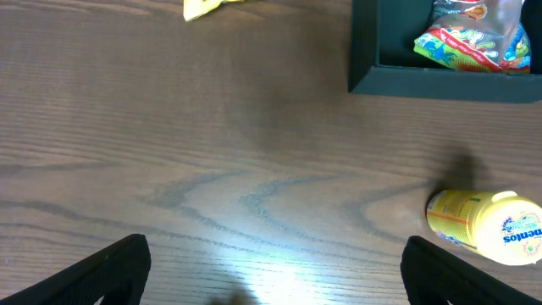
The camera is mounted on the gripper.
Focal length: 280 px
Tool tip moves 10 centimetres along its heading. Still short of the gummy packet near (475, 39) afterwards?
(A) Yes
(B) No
(A)
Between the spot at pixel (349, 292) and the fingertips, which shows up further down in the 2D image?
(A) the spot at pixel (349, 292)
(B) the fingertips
(A)
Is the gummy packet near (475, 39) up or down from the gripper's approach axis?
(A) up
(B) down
(A)
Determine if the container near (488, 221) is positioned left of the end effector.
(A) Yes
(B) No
(B)
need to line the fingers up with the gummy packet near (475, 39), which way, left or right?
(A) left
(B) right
(B)
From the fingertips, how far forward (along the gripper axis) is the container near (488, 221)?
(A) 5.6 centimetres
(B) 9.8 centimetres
(B)
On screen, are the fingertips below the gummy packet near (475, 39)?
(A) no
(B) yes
(B)
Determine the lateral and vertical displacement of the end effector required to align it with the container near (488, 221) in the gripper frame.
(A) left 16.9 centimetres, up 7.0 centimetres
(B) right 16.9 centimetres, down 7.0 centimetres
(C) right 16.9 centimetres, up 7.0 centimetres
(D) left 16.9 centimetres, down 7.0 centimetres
(B)
